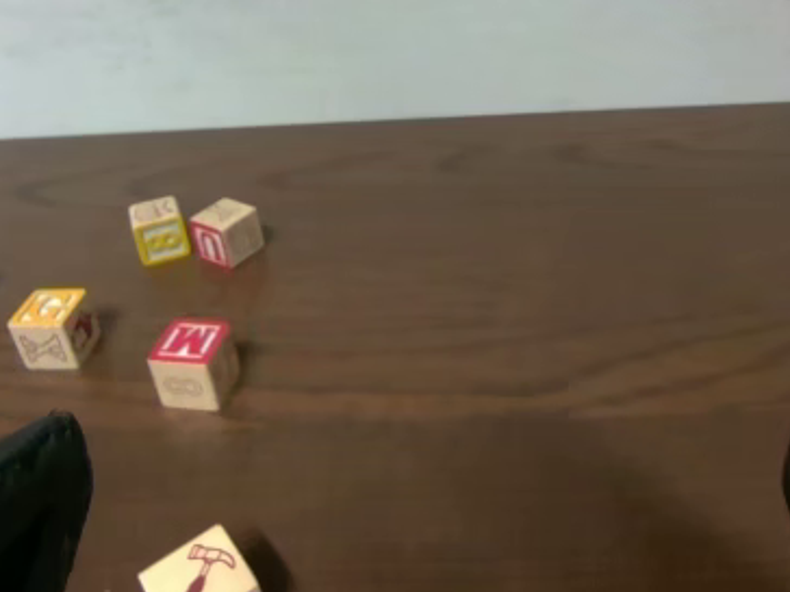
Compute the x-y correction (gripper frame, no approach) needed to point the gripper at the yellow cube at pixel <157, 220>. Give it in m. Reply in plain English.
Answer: Go 0.165 m left and 0.111 m down.
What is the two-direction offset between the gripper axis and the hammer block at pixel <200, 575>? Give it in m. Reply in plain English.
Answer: You'd move 0.075 m left and 0.137 m down.
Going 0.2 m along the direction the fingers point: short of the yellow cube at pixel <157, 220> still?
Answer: Yes.
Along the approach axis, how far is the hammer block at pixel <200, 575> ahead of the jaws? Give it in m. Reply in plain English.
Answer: 0.091 m from the fingertips.
